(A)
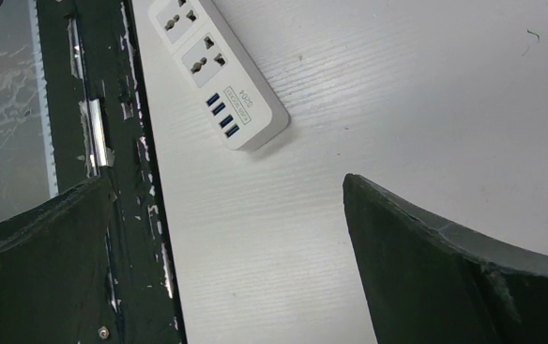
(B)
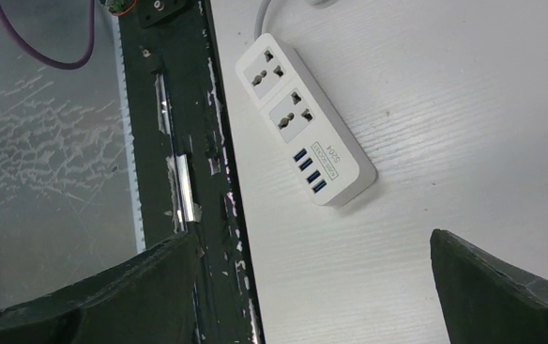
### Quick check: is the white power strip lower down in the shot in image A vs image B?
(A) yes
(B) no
B

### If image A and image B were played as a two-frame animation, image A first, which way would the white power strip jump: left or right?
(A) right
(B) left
A

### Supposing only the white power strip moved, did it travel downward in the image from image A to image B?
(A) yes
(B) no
A

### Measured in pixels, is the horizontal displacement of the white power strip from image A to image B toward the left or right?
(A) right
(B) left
A

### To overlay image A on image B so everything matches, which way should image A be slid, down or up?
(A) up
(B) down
B

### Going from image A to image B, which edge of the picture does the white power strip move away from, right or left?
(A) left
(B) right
A

